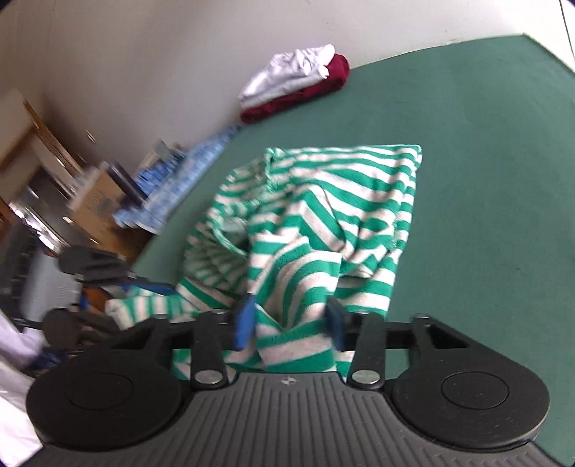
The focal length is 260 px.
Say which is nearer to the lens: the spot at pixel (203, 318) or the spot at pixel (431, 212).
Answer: The spot at pixel (203, 318) is nearer the lens.
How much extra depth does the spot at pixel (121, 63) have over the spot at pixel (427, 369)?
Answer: Approximately 0.722 m.
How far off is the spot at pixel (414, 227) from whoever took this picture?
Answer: I'd estimate 0.204 m.
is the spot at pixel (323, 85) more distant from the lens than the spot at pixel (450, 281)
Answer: yep
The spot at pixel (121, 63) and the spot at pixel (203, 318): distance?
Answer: It's about 1.202 m.
